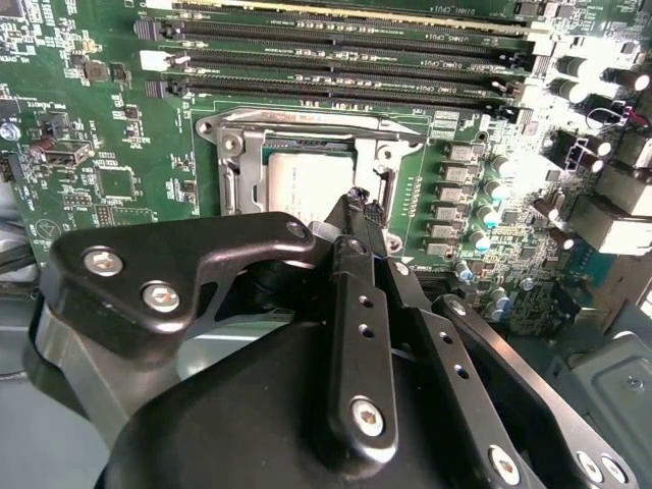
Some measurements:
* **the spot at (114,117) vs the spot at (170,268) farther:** the spot at (114,117)
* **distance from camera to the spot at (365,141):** 7.0 in
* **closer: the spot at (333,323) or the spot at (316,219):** the spot at (333,323)
